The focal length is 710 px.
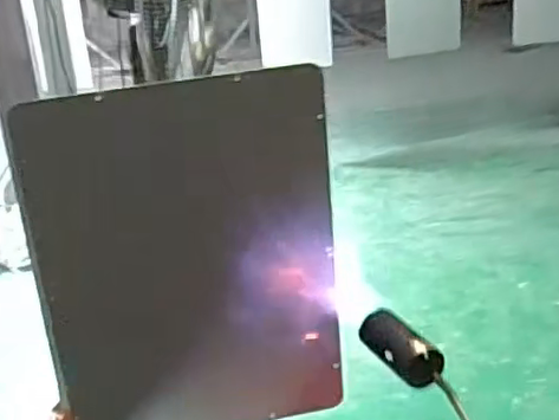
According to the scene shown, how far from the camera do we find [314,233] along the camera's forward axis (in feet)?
2.96

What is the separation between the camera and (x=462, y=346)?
2.22m

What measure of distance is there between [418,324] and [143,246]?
167.6cm

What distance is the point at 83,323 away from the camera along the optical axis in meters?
0.90

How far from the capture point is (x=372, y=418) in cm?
188.0

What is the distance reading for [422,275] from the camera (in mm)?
2626

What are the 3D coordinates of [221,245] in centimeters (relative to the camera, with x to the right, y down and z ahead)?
(-7.2, 4.4, 87.8)

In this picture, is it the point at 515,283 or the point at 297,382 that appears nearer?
the point at 297,382

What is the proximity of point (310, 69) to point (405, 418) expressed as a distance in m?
1.30

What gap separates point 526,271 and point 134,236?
2.01 m

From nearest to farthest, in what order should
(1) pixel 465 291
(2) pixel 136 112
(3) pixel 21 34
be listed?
(2) pixel 136 112 < (3) pixel 21 34 < (1) pixel 465 291

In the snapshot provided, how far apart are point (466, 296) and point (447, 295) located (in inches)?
2.45

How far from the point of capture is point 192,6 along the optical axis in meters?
1.70

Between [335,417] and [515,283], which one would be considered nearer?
[335,417]

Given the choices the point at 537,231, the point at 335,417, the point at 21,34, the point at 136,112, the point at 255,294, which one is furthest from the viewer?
the point at 537,231

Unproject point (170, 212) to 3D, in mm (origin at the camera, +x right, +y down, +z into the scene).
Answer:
(-133, 3, 862)

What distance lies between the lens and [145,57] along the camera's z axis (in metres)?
1.71

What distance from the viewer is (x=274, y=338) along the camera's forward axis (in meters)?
0.92

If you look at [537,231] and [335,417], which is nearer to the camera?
[335,417]

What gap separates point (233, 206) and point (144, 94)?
17.3 centimetres

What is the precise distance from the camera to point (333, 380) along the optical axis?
97.3cm

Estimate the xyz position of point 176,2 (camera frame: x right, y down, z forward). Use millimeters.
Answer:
(-248, -499, 1688)

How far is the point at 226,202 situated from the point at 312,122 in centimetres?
14.3
